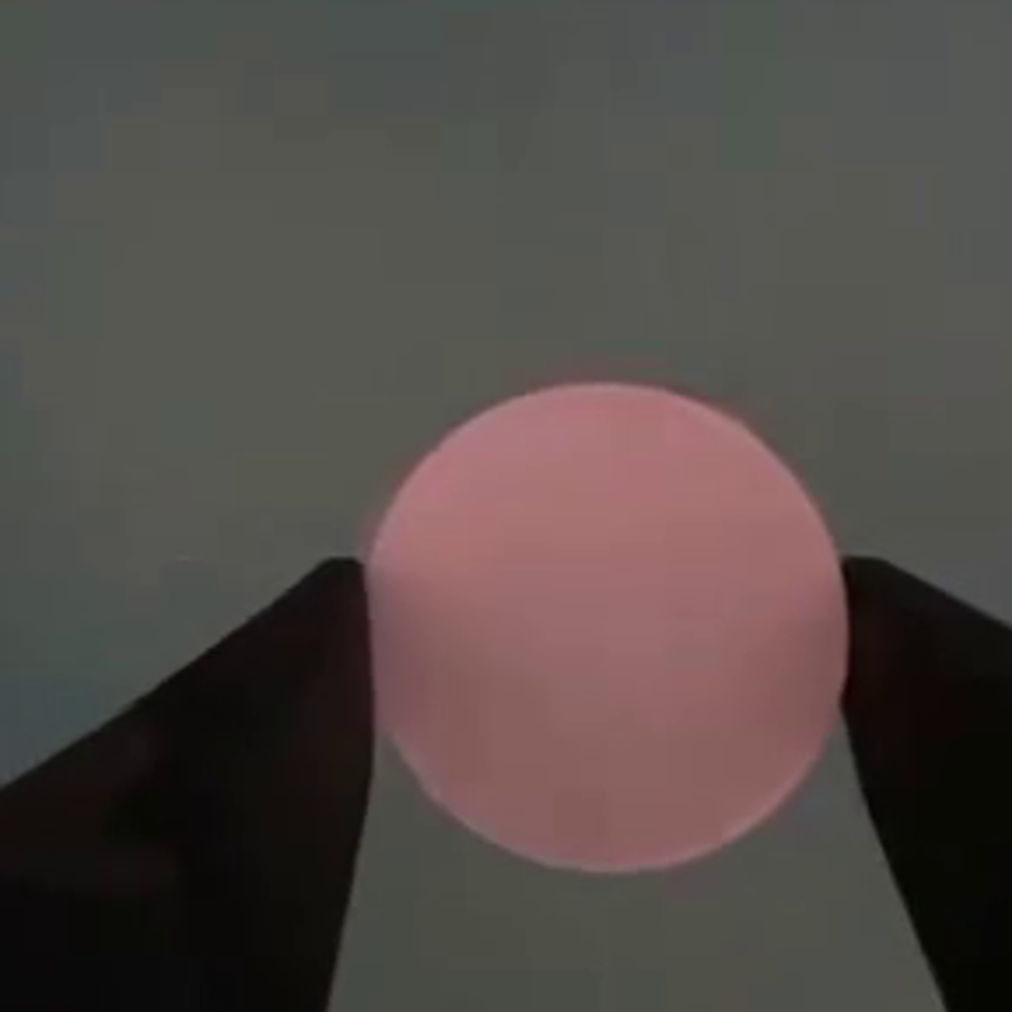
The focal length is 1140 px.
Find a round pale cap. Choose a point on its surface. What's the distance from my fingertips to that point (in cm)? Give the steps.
Where the fingertips would meet: at (612, 618), depth ≈ 11.0 cm
Round pale cap: at (604, 621), depth ≈ 10.3 cm
Ahead = object depth - fingertip depth = 10.3 - 11.0 = -0.7 cm
Right of the fingertips ≈ -0.1 cm
Down from the fingertips ≈ -0.1 cm
Straight-line distance = sqrt(ahead^2 + right^2 + down^2) = sqrt((-0.7)^2 + (-0.1)^2 + (-0.1)^2) = 0.7 cm
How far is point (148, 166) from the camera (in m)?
0.180
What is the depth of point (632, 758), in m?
0.102
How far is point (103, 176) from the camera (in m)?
0.181
